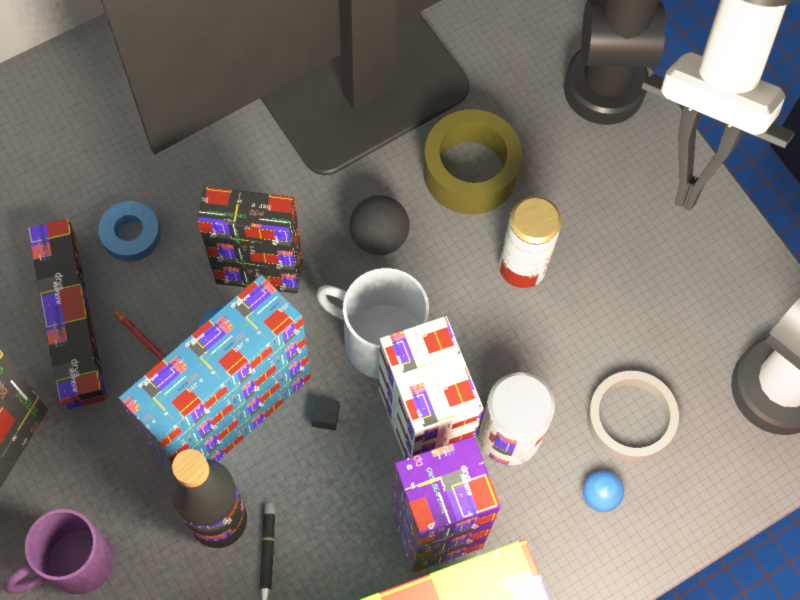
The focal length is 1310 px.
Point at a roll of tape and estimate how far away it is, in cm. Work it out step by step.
Location: (125, 216)
Endpoints: (120, 203), (139, 259)
Span in pixels = sqrt((139 - 120)^2 + (259 - 203)^2) = 59 px
Physical span: about 6.9 cm
Depth = focal length * physical span / span in pixels = 1310 * 6.9 / 59 = 153.2 cm
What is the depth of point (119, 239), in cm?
145.1
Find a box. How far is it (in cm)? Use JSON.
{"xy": [222, 377], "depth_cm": 121.0}
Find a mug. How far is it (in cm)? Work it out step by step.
Location: (376, 312)
Endpoints: (345, 335), (424, 292)
Span in pixels = sqrt((424 - 345)^2 + (335 - 292)^2) = 90 px
Physical span: about 9.5 cm
Depth = focal length * physical span / span in pixels = 1310 * 9.5 / 90 = 138.3 cm
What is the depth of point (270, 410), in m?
1.39
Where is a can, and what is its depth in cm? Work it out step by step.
Location: (529, 241)
Endpoints: (505, 236), (553, 248)
Span in pixels = sqrt((553 - 505)^2 + (248 - 236)^2) = 49 px
Physical span: about 5.2 cm
Depth = focal length * physical span / span in pixels = 1310 * 5.2 / 49 = 139.0 cm
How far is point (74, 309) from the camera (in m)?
1.40
